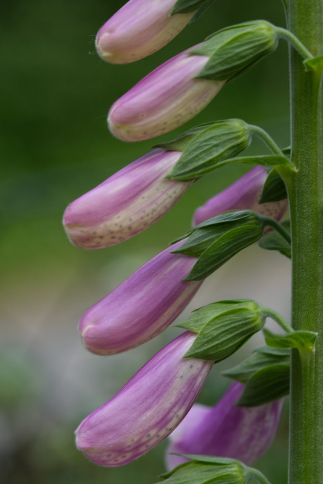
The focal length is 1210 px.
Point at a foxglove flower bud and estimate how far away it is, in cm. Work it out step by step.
Location: (144, 407)
Edges: (90, 459), (194, 336)
Size in pixels = √((194 − 90)² + (459 − 336)²) = 161 px
Actual size ≈ 3.8 cm
Distance from the camera = focal length × actual size / size in pixels = 1210 × 3.8 / 161 = 28.6 cm
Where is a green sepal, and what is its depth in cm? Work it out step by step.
Location: (223, 328)
Edges: (184, 355), (262, 308)
Size in pixels = √((262 − 184)² + (355 − 308)²) = 91 px
Actual size ≈ 2.2 cm
Distance from the camera = focal length × actual size / size in pixels = 1210 × 2.2 / 91 = 29.3 cm
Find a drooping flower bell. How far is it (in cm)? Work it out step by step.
Location: (189, 81)
Edges: (112, 132), (273, 26)
Size in pixels = √((273 − 112)² + (132 − 26)²) = 193 px
Actual size ≈ 4.7 cm
Distance from the camera = focal length × actual size / size in pixels = 1210 × 4.7 / 193 = 29.5 cm
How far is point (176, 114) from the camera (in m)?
0.30
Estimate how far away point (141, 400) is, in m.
0.29
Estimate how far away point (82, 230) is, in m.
0.30
